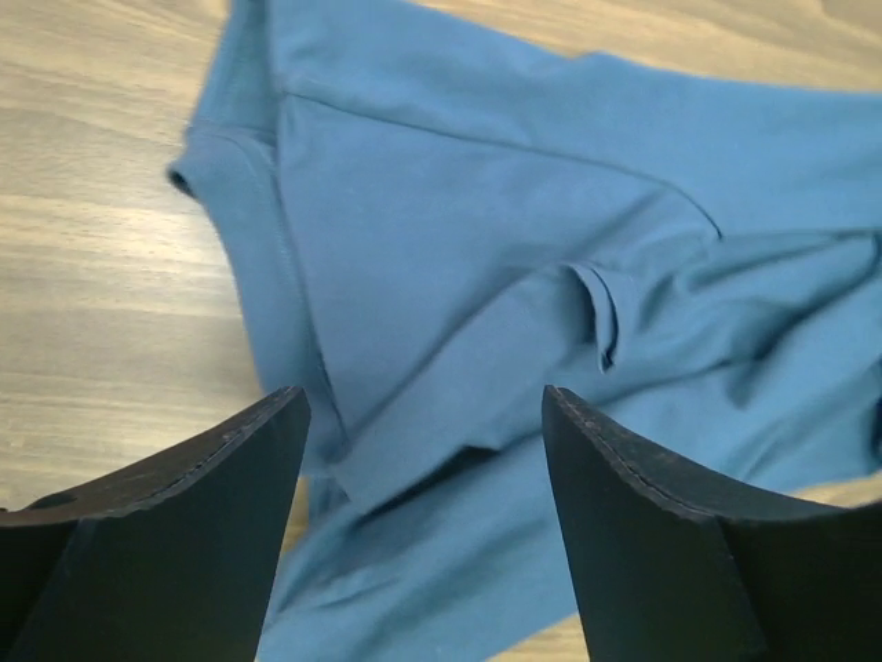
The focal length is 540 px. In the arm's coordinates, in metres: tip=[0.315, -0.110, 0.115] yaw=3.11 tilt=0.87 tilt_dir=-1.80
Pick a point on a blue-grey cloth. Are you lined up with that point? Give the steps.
Blue-grey cloth: pixel (466, 217)
Spot straight below the gripper: (390, 372)
Error right in the picture ≈ 0.042 m
Error up in the picture ≈ 0.070 m
Picture right, in the arm's axes = (cos(yaw), sin(yaw)) = (cos(3.11), sin(3.11)) = (-1.000, 0.032)
Picture up, in the arm's axes = (-sin(yaw), cos(yaw)) = (-0.032, -1.000)
Move = error right × picture right + error up × picture up = 0.042 × (-1.000, 0.032) + 0.070 × (-0.032, -1.000) = (-0.044, -0.069) m
Goal = tip + move = (0.315, -0.110) + (-0.044, -0.069) = (0.271, -0.179) m
Distance to move = √((-0.044)² + (-0.069)²) = 0.082 m
Lined up (within 0.02 m)? 0.082 ≥ 0.02, so no
